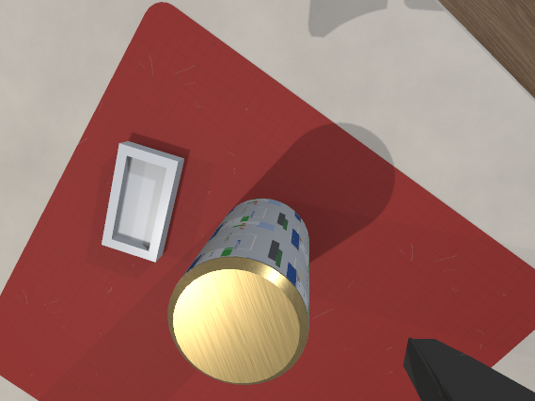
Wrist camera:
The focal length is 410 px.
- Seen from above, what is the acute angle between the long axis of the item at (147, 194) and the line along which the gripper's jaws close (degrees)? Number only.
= 74
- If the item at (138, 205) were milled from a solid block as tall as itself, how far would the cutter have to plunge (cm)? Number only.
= 0.8
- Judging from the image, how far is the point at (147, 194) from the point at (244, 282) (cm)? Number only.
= 14.6
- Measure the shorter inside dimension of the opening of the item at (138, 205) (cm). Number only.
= 2.9
